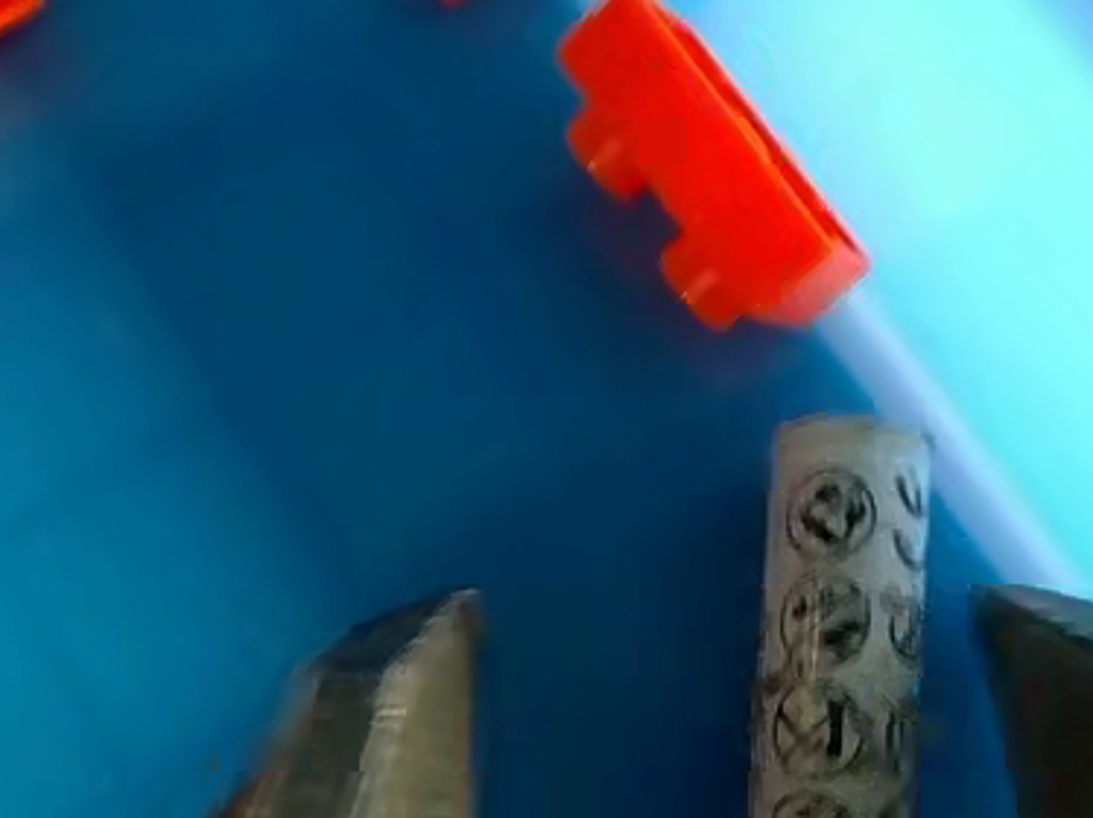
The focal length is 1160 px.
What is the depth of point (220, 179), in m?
0.118
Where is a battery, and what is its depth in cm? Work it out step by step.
Pixel: (848, 495)
Edge pixels: (755, 711), (915, 718)
Apparent size = sqrt((915 - 755)**2 + (718 - 711)**2) = 160 px
Actual size ~ 1.3 cm
Distance = focal length * actual size / apparent size = 1160 * 1.3 / 160 = 9.4 cm
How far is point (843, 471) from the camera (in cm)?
10.1
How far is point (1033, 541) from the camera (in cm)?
11.0
